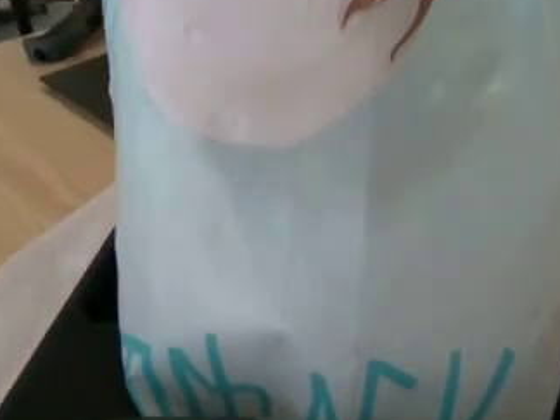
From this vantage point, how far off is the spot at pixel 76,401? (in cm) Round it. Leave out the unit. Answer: 7
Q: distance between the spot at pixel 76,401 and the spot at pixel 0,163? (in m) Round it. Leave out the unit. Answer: 0.45
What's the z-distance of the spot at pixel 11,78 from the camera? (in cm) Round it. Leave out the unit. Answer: 60
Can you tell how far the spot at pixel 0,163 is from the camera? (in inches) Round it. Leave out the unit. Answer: 18
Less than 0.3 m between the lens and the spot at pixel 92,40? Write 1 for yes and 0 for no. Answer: 0
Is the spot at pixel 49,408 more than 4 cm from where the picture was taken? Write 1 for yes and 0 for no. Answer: 1
